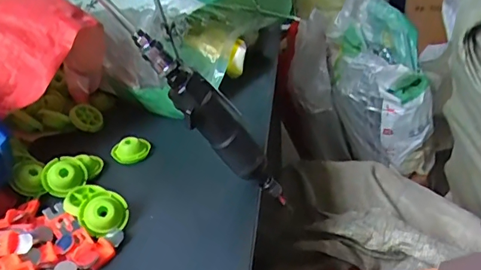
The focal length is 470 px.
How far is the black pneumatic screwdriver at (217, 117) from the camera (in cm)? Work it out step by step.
Opposite edges: (132, 37), (283, 193)
Physical span across the line of sight: about 23.2 cm
Span in pixels = sqrt((283 - 132)^2 + (193 - 37)^2) = 217 px
Depth = focal length * physical span / span in pixels = 470 * 23.2 / 217 = 50.2 cm
